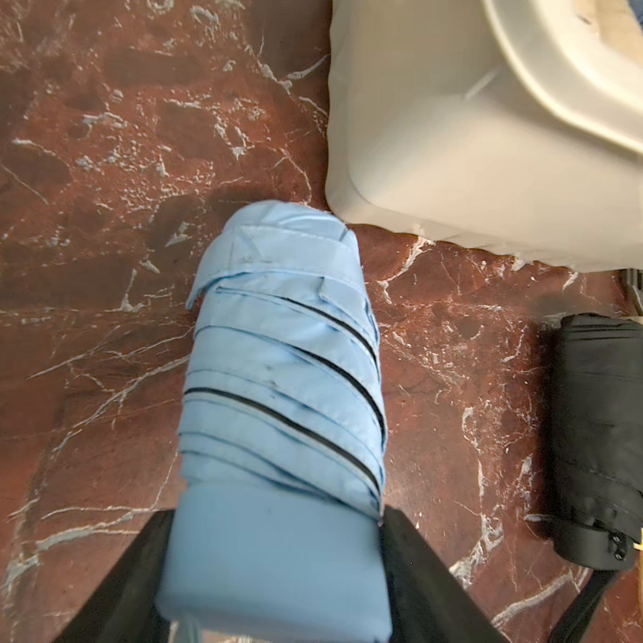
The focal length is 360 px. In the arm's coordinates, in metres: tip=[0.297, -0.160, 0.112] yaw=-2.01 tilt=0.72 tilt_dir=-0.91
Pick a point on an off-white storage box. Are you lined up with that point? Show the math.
Off-white storage box: pixel (507, 139)
Going straight down, the gripper lands at: (276, 523)
Gap right in the picture ≈ 0.073 m
Gap up in the picture ≈ 0.107 m
Picture right, in the arm's axes = (cos(yaw), sin(yaw)) = (cos(-2.01), sin(-2.01)) = (-0.425, -0.905)
Picture up, in the arm's axes = (-sin(yaw), cos(yaw)) = (0.905, -0.425)
Move = gap right × picture right + gap up × picture up = 0.073 × (-0.425, -0.905) + 0.107 × (0.905, -0.425) = (0.066, -0.112) m
Target = tip + move = (0.297, -0.160) + (0.066, -0.112) = (0.363, -0.272) m
Length of the move = √(0.066² + (-0.112)²) = 0.130 m
Lined up (within 0.02 m)? 0.130 ≥ 0.02, so no
